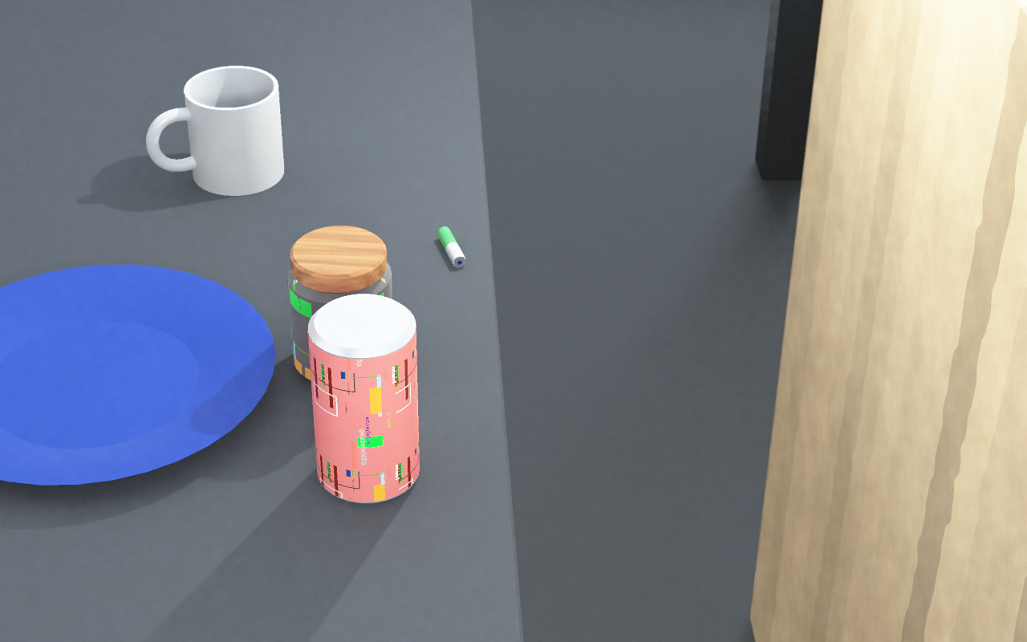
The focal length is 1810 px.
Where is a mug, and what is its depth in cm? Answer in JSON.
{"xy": [227, 136], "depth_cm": 142.7}
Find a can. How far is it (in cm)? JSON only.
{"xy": [364, 397], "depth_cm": 109.9}
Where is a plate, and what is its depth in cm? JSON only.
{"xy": [122, 371], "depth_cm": 125.8}
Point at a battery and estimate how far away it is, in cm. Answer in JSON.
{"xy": [451, 247], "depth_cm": 138.1}
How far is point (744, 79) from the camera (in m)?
3.527
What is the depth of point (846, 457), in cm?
176.9
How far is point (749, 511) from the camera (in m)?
2.487
